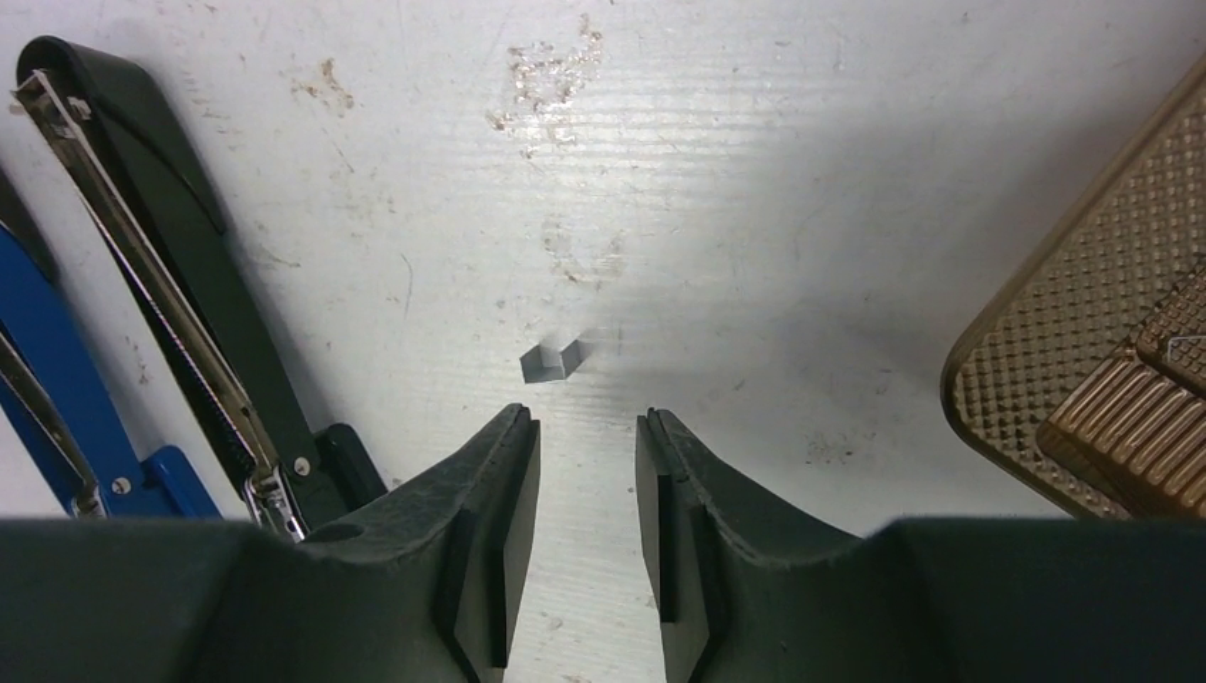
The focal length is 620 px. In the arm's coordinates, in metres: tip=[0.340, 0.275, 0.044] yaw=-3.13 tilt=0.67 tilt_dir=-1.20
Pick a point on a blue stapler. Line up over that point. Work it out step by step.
Blue stapler: pixel (56, 404)
Spot straight below the gripper: (618, 376)
Offset right in the image ≈ -0.193 m
Offset up in the image ≈ -0.020 m
Image right, in the arm's axes = (cos(yaw), sin(yaw)) = (cos(-3.13), sin(-3.13)) = (-1.000, -0.012)
Image up, in the arm's axes = (-sin(yaw), cos(yaw)) = (0.012, -1.000)
Move = offset right × image right + offset up × image up = -0.193 × (-1.000, -0.012) + (-0.020) × (0.012, -1.000) = (0.193, 0.022) m
New position = tip + move = (0.340, 0.275) + (0.193, 0.022) = (0.533, 0.297) m
Distance to move = √(0.193² + 0.022²) = 0.194 m
Lined up before moving (within 0.02 m)? 0.194 ≥ 0.02, so no
